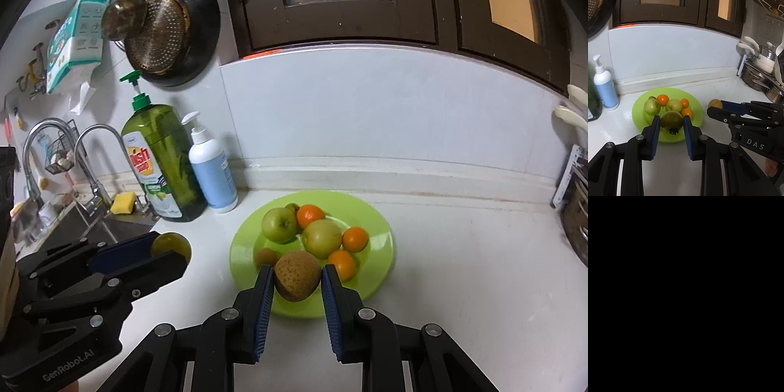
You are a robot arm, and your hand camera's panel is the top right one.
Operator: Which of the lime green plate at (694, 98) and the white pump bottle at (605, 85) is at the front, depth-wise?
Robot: white pump bottle
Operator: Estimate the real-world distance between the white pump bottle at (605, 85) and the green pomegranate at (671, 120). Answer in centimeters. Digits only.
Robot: 23.9
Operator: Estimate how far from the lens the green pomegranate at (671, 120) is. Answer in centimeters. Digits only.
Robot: 10.8
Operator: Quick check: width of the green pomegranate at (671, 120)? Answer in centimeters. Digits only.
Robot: 2.6
